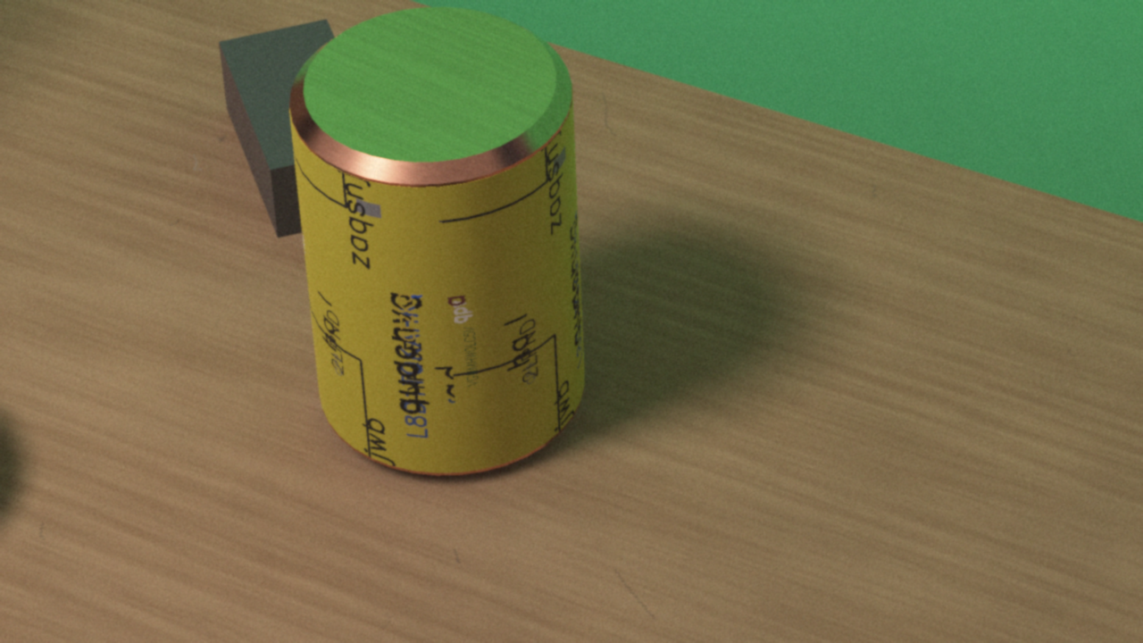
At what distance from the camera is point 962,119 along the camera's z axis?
1236 mm

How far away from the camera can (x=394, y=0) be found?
3.916ft

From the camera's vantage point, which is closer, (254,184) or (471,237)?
(471,237)

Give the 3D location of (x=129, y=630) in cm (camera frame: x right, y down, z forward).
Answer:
(-11.6, 8.1, 98.9)

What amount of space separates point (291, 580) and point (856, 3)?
330 millimetres

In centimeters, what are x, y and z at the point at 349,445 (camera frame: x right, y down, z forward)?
(-6.1, 3.4, 103.3)

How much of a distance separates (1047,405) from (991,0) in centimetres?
20.1

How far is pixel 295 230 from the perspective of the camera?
3.634 ft

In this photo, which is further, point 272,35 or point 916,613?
point 272,35

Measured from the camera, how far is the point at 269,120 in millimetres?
1108

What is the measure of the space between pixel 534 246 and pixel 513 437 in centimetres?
6.3

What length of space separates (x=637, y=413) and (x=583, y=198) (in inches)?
3.76

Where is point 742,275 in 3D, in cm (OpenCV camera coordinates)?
(4.9, -1.3, 108.8)

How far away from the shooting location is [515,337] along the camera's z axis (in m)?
1.00

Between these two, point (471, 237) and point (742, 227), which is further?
point (742, 227)

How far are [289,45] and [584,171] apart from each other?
0.318 feet

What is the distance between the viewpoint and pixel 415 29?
1.00m

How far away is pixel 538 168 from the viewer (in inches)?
38.15

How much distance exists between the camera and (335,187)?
96.8cm

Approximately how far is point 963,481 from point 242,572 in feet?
0.64

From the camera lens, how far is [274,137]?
3.615ft
